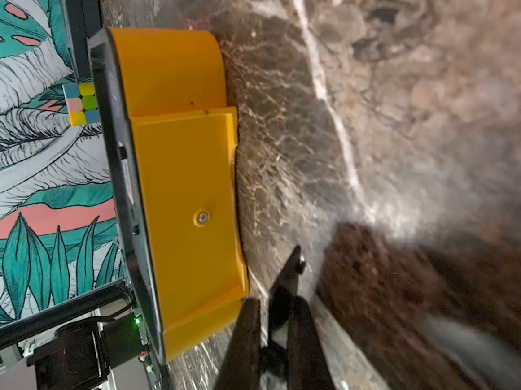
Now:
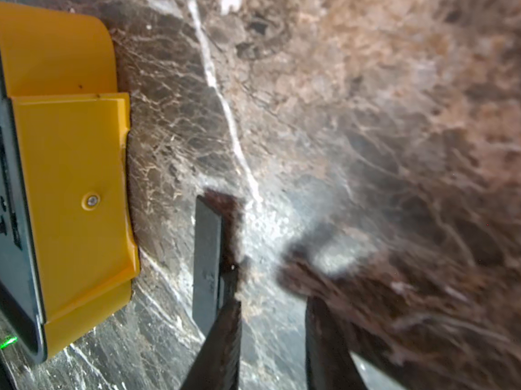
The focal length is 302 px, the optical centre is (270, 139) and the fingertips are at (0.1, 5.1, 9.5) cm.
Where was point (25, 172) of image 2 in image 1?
[142, 187]
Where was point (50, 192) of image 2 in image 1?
[165, 207]
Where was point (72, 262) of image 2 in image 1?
[185, 276]
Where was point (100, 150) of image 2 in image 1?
[210, 166]
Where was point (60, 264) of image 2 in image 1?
[175, 277]
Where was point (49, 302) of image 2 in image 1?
[165, 313]
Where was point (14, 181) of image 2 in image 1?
[136, 195]
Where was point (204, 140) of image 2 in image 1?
[312, 164]
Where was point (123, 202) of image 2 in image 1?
[232, 219]
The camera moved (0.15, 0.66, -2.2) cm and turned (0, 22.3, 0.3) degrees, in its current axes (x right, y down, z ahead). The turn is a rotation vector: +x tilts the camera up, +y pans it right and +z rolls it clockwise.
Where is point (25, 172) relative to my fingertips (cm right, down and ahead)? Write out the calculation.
Same point in image 1: (142, 187)
Lens distortion: small
Corrected for the turn = (142, 187) rotated by (0, -22.3, -0.3) degrees = (-34, 203)
Disparity in x = -34 - 25 = -59 px
Pixels from centre = -34 - 270 = -304 px
Depth = (focal length * move right - pixels from centre * move ahead) / disparity = (302 * 0.15 - (-304) * (-2.2)) / (-59) = (45.3 - 668.8) / (-59) = -623.5 / (-59) = 10.6 cm
Right of the camera = (x - centre x) * depth / focal length = (25 - 270) * 10.6 / 302 = -8.6 cm
Down from the camera = (y - centre y) * depth / focal length = (172 - 139) * 10.6 / 302 = 1.2 cm
Offset = (right, down, depth) - fingertips = (-8.6, 1.2, 10.6) - (0.1, 5.1, 9.5) = (-8.7, -3.9, 1.1) cm
Is that point where the fingertips would close? no
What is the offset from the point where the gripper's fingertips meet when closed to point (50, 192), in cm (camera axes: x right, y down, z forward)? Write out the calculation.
Same point in image 1: (165, 207)
Lens distortion: small
Corrected for the turn = (165, 207) rotated by (0, -22.3, -0.3) degrees = (4, 226)
Disparity in x = 4 - 50 = -46 px
Pixels from centre = 4 - 270 = -266 px
Depth = (focal length * move right - pixels from centre * move ahead) / disparity = (302 * 0.15 - (-266) * (-2.2)) / (-46) = (45.3 - 585.2) / (-46) = -539.9 / (-46) = 11.7 cm
Right of the camera ≈ -8.5 cm
Down from the camera ≈ 1.9 cm
Offset = (right, down, depth) - fingertips = (-8.5, 1.9, 11.7) - (0.1, 5.1, 9.5) = (-8.6, -3.2, 2.2) cm
Is that point where the fingertips would close? no
